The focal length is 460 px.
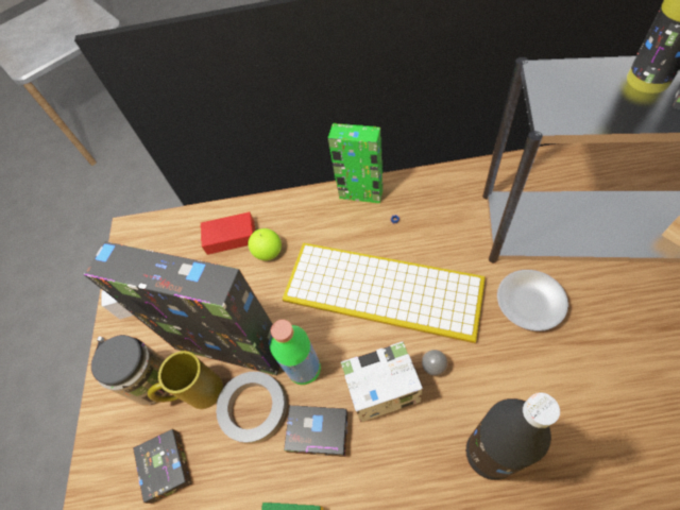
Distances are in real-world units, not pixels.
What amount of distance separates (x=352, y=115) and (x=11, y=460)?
57.50 inches

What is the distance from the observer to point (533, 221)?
89.4 cm

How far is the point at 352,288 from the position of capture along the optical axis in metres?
0.860

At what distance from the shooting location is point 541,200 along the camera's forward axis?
917 millimetres

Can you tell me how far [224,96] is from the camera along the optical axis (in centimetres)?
118.5

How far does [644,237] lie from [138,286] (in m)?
0.863

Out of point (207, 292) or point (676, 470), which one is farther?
point (676, 470)

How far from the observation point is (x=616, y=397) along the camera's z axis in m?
0.729

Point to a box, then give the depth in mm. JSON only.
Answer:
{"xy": [381, 381], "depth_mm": 697}

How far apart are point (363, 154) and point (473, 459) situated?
538 millimetres

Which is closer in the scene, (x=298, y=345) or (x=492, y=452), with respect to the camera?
(x=492, y=452)

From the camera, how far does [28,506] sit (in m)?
1.336

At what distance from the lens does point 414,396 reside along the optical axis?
717mm

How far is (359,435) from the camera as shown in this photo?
2.437 ft

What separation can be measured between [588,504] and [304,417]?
0.431 metres

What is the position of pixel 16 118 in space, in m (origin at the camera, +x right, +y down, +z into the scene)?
(-1.588, -0.670, 2.262)

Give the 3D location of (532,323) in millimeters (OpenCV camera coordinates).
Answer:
(334, 119, 798)

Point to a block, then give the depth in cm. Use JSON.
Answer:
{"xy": [226, 233], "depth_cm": 93.6}

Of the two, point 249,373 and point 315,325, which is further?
point 315,325
